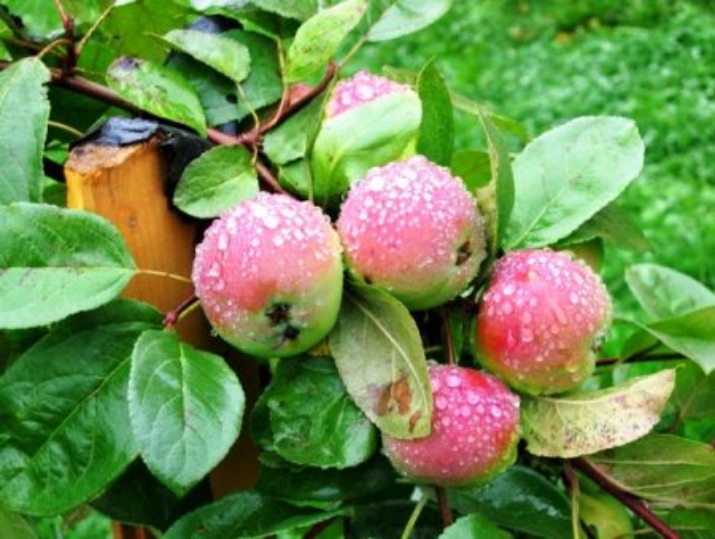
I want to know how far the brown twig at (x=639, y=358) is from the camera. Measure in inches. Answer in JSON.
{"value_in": 32.1}
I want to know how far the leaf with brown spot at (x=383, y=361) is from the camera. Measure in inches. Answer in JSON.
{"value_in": 27.2}
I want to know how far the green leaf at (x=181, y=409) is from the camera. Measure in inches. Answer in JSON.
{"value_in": 26.2}
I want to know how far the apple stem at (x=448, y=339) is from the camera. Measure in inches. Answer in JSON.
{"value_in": 28.3}
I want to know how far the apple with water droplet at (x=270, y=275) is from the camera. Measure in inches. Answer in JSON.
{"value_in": 26.4}
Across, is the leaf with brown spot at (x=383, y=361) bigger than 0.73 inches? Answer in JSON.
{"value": true}
